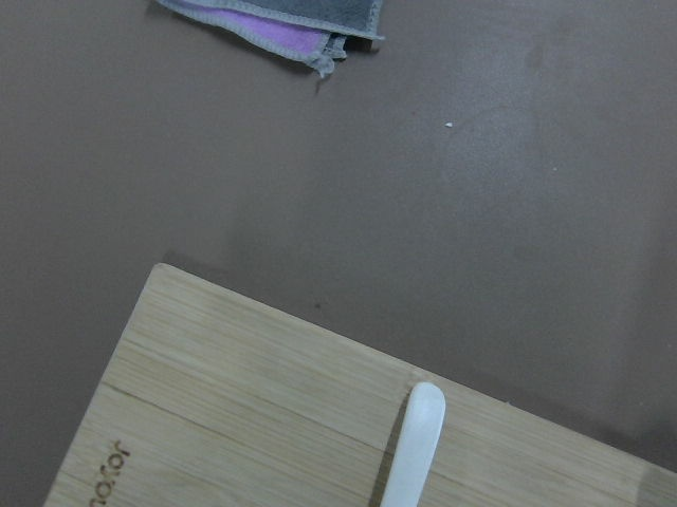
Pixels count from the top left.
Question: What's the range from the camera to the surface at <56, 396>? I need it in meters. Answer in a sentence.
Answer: The z-distance from the camera to the surface at <56, 396> is 0.252 meters.

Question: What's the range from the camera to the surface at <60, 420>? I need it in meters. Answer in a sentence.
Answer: The z-distance from the camera to the surface at <60, 420> is 0.250 meters.

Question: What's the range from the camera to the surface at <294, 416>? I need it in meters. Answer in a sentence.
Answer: The z-distance from the camera to the surface at <294, 416> is 0.233 meters.

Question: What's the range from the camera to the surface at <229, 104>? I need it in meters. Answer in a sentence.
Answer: The z-distance from the camera to the surface at <229, 104> is 0.275 meters.

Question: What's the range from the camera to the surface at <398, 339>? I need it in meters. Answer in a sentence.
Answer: The z-distance from the camera to the surface at <398, 339> is 0.254 meters.

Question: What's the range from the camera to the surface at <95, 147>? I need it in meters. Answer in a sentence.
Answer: The z-distance from the camera to the surface at <95, 147> is 0.272 meters.

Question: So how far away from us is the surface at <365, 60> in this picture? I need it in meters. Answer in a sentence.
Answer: In camera coordinates, the surface at <365, 60> has a depth of 0.278 meters.

